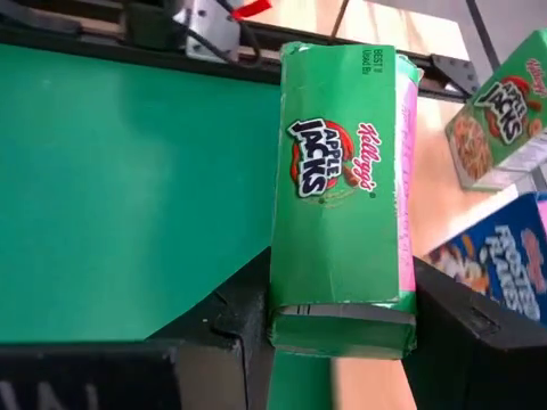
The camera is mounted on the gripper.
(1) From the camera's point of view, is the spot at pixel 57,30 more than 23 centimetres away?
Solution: Yes
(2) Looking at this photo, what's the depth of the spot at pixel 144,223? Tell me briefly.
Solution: About 30.8 centimetres.
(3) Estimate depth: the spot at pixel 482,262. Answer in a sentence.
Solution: That's 21.1 centimetres.
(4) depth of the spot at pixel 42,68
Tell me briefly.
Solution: 35.6 centimetres or so.
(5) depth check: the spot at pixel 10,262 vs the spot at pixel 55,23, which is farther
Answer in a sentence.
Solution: The more distant is the spot at pixel 55,23.
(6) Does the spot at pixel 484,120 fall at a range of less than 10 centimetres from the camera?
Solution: No
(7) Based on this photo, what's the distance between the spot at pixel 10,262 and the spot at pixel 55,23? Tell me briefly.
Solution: roughly 22.3 centimetres
